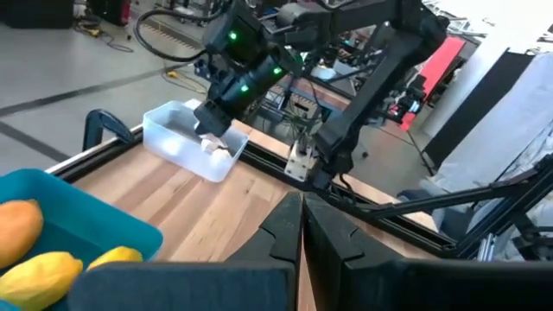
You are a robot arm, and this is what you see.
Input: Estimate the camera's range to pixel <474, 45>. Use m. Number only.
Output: 3.99
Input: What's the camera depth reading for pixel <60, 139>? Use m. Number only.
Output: 1.69
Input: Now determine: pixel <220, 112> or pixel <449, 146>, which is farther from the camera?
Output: pixel <449, 146>
